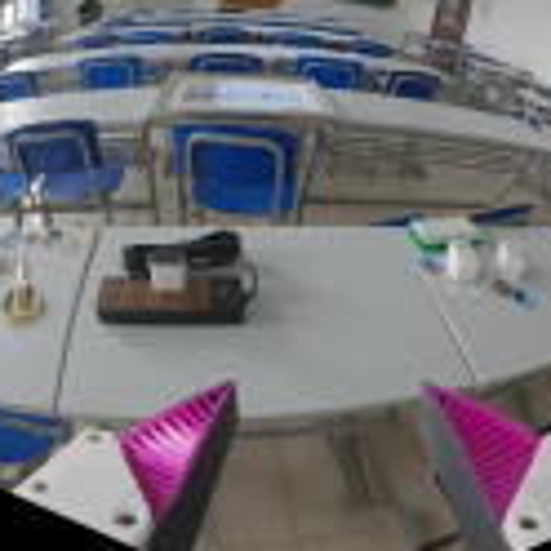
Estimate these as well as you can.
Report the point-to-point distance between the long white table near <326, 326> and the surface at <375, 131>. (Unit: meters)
0.935
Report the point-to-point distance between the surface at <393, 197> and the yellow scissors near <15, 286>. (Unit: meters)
2.245
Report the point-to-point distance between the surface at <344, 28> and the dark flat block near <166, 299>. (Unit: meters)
3.758
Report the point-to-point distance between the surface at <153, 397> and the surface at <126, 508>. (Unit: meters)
0.432
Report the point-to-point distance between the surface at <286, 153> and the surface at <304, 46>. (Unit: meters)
1.942
